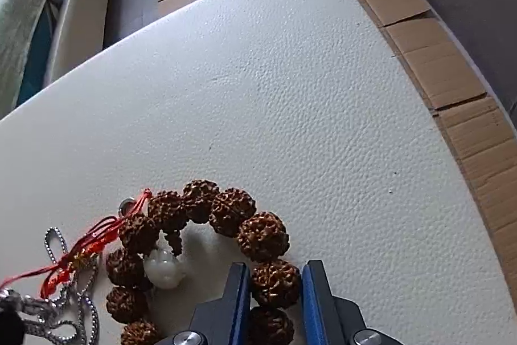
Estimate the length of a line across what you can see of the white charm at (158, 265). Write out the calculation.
True size ≈ 1.8 cm
Opposite edges: (147, 255), (179, 283)
Apparent size = sqrt((179 - 147)^2 + (283 - 255)^2) = 43 px
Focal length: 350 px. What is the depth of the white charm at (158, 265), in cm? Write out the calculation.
Depth = focal length * true size / apparent size = 350 * 1.8 / 43 = 14.7 cm
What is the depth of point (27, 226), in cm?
19.4
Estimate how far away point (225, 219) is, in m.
0.131
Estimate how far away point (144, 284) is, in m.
0.143
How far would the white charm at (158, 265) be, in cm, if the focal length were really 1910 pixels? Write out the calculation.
Depth = focal length * true size / apparent size = 1910 * 1.8 / 43 = 80.0 cm
